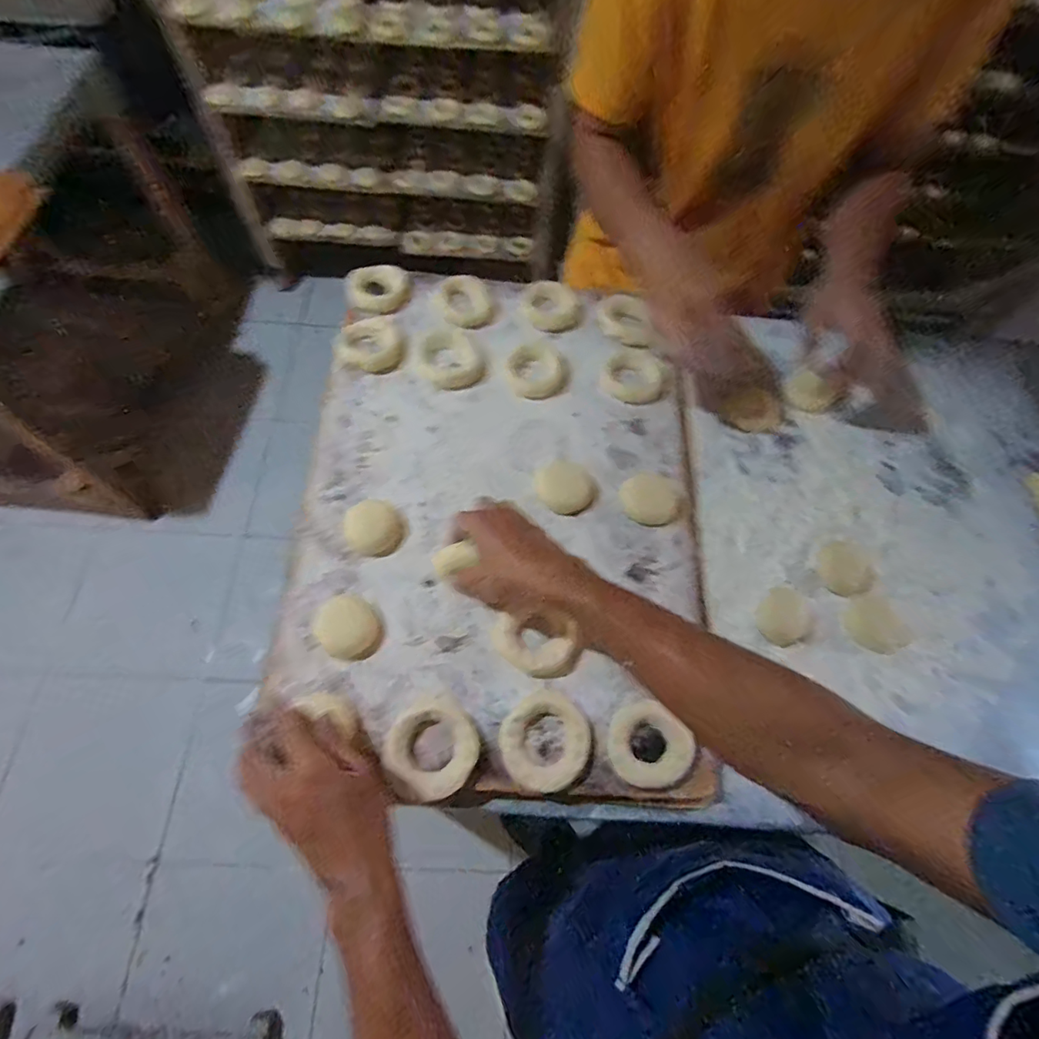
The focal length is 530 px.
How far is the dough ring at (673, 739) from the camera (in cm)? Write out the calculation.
Opposite edges: (606, 746), (697, 747)
Real size ≈ 8.3 cm
Size in pixels = √((697 - 606)² + (747 - 746)²) = 91 px
Distance from the camera = focal length × real size / size in pixels = 530 × 8.3 / 91 = 48.3 cm
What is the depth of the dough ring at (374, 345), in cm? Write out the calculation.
Opposite edges: (335, 346), (405, 346)
Real size ≈ 8.3 cm
Size in pixels = 405 - 335 = 70 px
Distance from the camera = focal length × real size / size in pixels = 530 × 8.3 / 70 = 62.8 cm
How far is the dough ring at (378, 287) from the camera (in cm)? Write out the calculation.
Opposite edges: (344, 290), (411, 290)
Real size ≈ 8.3 cm
Size in pixels = 411 - 344 = 67 px
Distance from the camera = focal length × real size / size in pixels = 530 × 8.3 / 67 = 65.7 cm
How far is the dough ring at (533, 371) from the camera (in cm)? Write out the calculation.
Opposite edges: (506, 371), (568, 371)
Real size ≈ 7.4 cm
Size in pixels = 568 - 506 = 62 px
Distance from the camera = focal length × real size / size in pixels = 530 × 7.4 / 62 = 63.3 cm
